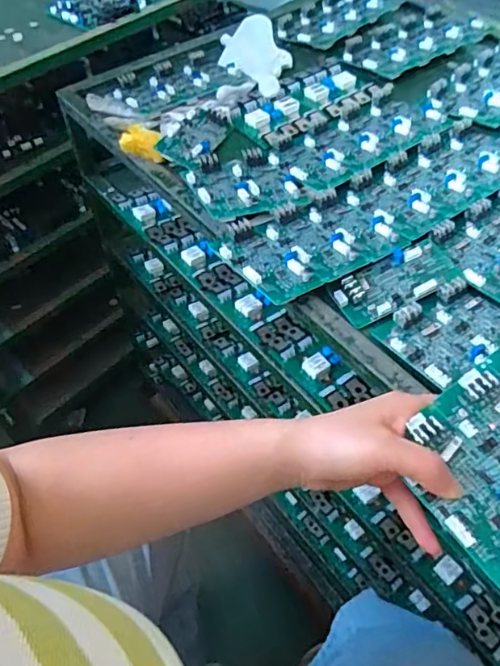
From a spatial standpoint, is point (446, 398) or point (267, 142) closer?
point (446, 398)

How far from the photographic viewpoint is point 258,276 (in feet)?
1.425

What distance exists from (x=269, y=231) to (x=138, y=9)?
0.538 meters

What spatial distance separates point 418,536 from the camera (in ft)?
1.241

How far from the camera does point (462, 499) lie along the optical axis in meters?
0.338

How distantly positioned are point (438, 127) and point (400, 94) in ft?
0.255

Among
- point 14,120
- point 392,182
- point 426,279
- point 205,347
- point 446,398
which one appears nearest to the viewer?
point 446,398

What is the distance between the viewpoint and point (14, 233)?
922 mm

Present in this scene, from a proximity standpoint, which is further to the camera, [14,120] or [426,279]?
[14,120]

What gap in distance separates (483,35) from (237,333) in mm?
516

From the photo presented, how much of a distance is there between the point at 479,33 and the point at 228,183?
440 millimetres

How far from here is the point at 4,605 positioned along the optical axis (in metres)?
0.227

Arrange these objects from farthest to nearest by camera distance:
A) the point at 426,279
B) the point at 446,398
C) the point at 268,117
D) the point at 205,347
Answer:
the point at 205,347 > the point at 268,117 > the point at 426,279 > the point at 446,398

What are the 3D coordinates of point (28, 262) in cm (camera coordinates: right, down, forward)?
(-36.3, -11.5, 87.4)

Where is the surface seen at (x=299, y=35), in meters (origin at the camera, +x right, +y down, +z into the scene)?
(0.066, -0.401, 0.722)

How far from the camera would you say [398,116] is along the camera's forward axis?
0.597 m

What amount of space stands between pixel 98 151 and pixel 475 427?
0.634 meters

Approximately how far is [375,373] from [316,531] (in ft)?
1.492

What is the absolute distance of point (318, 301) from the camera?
445 millimetres

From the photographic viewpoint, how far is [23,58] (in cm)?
71.7

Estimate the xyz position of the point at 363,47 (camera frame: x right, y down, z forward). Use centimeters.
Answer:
(14.7, -37.1, 69.9)

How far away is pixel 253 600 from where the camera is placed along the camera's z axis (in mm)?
1002

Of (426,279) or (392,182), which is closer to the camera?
(426,279)
